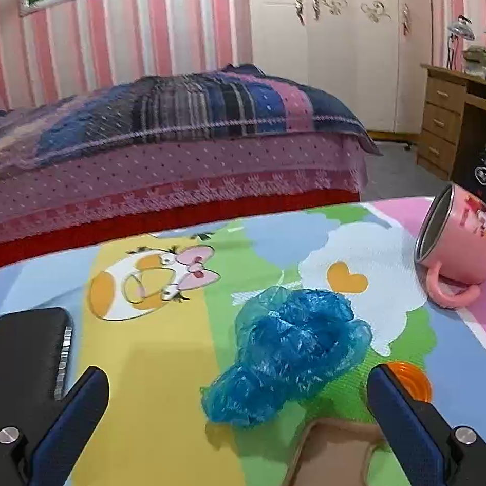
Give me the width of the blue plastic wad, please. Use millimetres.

Around 58 millimeters, I'd say.

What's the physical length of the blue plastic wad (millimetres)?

Looks like 94 millimeters.

